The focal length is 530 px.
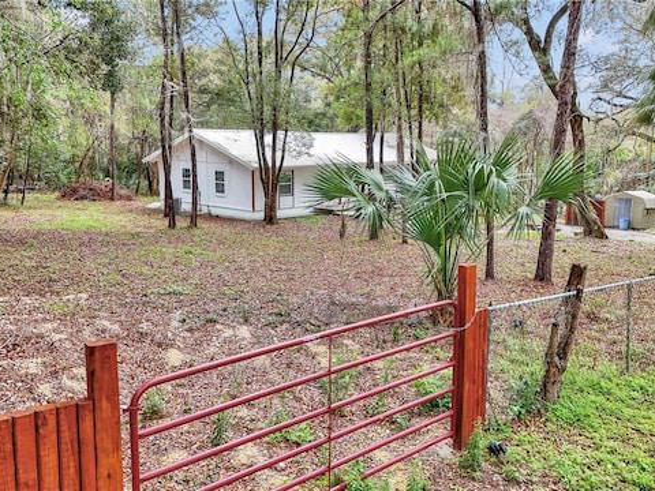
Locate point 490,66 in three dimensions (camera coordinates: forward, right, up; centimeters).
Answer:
(1225, 377, 415)

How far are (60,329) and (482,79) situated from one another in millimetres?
6668

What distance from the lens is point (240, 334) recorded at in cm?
578

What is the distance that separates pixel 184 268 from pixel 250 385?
510cm

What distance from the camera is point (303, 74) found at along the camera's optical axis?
19.5 metres

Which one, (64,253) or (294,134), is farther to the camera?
(294,134)

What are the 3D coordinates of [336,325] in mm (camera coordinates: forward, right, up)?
(6141, 103, -924)

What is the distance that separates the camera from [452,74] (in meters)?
15.0

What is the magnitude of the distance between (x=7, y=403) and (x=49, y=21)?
603 cm

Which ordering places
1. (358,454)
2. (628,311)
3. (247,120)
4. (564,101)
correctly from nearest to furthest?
(358,454), (628,311), (564,101), (247,120)

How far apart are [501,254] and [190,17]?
9465mm

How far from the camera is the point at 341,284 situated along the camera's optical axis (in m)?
8.38

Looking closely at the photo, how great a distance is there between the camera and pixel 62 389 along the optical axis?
13.8 feet

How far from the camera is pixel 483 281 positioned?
8555 millimetres

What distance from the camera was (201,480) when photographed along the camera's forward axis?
10.3 feet

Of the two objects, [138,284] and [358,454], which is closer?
[358,454]

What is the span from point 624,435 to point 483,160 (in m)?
2.71

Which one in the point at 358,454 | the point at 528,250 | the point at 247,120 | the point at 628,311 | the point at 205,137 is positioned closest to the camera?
the point at 358,454

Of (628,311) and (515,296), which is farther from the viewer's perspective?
(515,296)

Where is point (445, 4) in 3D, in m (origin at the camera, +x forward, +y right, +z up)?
(11.69, 2.60, 5.31)

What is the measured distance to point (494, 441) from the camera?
11.7ft

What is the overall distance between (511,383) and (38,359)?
160 inches

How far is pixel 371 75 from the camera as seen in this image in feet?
44.0
